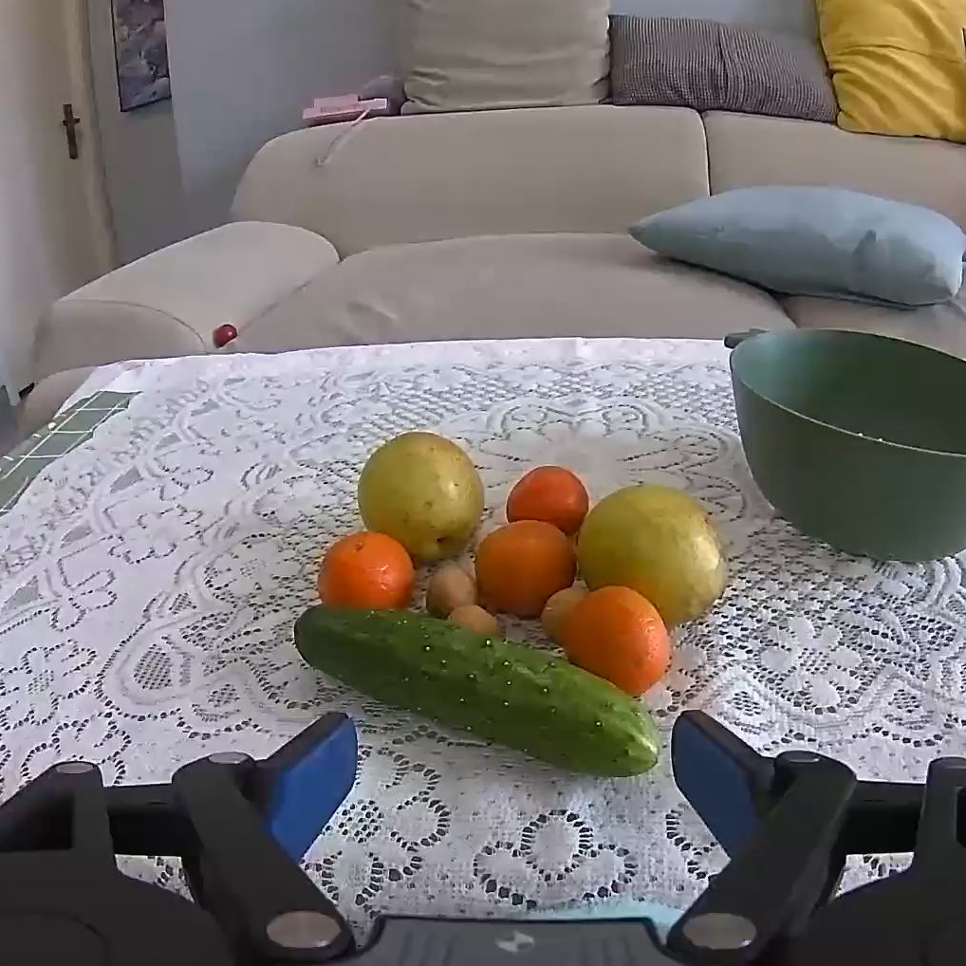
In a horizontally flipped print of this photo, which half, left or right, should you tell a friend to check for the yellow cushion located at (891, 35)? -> Left
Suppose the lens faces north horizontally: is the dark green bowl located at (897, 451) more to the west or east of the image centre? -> East
